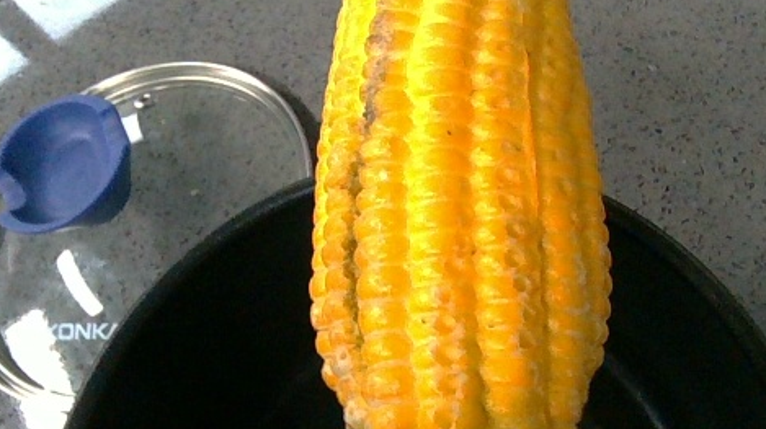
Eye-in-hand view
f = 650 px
If air were blown at the lid at 116,175 from the photo's middle outward, which way would the lid at 116,175 be pushed, right or left? left
If a strip of tape covers one side edge of the picture far enough to hide the lid at 116,175 but not the corn at 463,260, which edge is it on: left or right? left
If a fog effect that thickens with distance were added to this image, which of the lid at 116,175 or the corn at 463,260 would stay more clearly visible? the corn
